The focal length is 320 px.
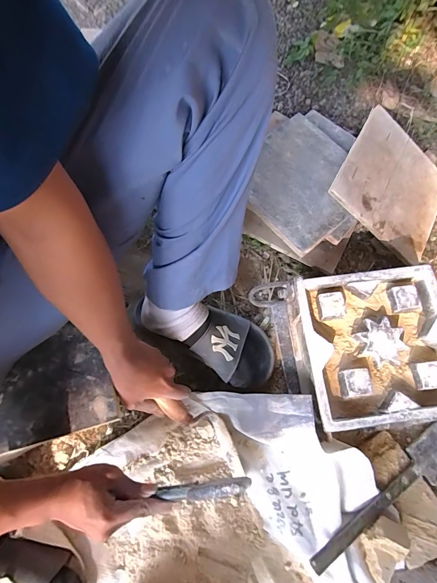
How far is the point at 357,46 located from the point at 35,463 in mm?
1139

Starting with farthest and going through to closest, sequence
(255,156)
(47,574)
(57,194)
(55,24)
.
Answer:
(47,574), (255,156), (57,194), (55,24)

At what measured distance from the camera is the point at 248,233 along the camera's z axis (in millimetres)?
672

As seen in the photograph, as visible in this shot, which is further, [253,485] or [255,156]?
[253,485]

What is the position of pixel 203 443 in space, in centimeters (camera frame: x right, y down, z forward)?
(-2.3, 25.9, 56.3)

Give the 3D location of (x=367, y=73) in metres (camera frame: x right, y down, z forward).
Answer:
(0.380, -0.553, 0.785)

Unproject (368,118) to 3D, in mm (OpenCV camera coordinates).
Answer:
(313, -358, 643)

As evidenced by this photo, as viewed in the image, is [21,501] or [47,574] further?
[47,574]

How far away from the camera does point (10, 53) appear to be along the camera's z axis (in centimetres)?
19.1

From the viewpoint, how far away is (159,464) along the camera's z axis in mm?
548

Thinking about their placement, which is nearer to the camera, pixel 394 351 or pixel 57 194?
pixel 57 194

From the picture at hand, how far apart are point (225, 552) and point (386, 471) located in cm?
28.7

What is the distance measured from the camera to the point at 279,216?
2.050 feet

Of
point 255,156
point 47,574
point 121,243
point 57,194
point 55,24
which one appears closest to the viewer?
point 55,24

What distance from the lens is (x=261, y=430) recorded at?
495mm

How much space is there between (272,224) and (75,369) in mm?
422

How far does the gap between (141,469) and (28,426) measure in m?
0.19

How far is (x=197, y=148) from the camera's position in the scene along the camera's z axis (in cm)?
34.5

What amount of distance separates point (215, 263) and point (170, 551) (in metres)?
0.45

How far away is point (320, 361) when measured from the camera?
1.570 feet

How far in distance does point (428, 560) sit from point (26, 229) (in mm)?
695

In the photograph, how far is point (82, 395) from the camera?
48.2 centimetres

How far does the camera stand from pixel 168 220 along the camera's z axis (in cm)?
43.0
